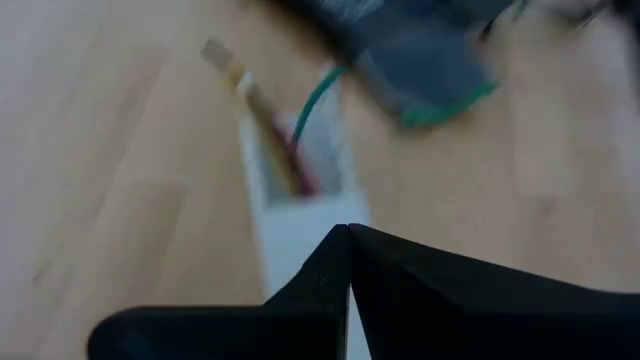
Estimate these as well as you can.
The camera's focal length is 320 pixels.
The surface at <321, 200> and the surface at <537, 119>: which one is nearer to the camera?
the surface at <321, 200>
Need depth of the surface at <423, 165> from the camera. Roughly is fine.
around 211 mm
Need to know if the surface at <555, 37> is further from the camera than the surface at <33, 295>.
yes
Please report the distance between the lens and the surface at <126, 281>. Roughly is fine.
around 167 mm
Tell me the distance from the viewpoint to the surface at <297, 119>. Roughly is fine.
around 212 mm
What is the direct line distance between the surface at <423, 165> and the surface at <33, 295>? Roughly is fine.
around 226 mm
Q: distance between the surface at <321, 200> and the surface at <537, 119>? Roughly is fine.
around 173 mm
